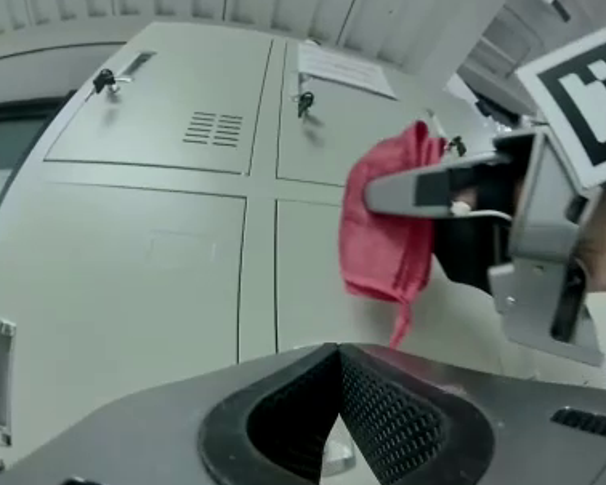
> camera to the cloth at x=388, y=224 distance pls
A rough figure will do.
16 cm
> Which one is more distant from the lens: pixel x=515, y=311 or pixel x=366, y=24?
pixel x=366, y=24
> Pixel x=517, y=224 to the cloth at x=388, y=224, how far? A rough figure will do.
9 cm
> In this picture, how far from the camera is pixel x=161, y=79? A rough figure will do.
30 cm
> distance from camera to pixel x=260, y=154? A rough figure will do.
28 cm
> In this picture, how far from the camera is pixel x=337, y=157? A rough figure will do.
31 cm
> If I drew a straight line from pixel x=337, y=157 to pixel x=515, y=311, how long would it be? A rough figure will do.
27 cm
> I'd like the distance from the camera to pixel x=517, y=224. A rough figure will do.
8 cm
